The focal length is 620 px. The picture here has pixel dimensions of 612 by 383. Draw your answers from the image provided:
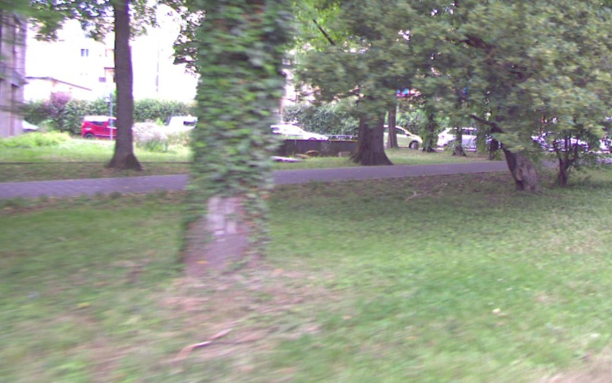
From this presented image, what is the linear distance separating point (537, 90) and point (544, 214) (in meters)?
3.34

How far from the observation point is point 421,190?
44.3ft

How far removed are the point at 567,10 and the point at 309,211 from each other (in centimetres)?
490

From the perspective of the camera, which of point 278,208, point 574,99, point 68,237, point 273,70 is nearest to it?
point 273,70

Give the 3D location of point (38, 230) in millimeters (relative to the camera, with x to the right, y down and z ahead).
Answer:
(-3288, 439, 8191)

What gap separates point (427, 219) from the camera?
9.47 metres

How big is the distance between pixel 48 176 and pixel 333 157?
10.2 m

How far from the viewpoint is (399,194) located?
12.5 m

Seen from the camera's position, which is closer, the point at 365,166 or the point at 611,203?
the point at 611,203

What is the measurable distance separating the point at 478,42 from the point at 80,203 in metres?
6.63

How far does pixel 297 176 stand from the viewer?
14.9 m

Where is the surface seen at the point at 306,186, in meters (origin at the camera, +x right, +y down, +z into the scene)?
(0.05, -0.13, 13.23)

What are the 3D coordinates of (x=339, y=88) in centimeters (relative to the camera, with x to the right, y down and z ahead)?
(46, -130, 804)

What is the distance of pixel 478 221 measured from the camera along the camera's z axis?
29.9 ft

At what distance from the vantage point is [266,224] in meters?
8.97

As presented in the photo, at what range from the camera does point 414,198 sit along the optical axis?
1234 cm

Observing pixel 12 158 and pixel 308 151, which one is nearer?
pixel 12 158

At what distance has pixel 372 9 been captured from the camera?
27.2ft

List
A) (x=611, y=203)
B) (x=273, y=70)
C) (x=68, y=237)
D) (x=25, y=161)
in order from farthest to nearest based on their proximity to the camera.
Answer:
(x=25, y=161) → (x=611, y=203) → (x=68, y=237) → (x=273, y=70)

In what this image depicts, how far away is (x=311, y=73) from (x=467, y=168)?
32.0 ft

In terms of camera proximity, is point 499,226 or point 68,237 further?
point 499,226

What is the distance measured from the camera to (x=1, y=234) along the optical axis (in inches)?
307

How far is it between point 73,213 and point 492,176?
1090cm
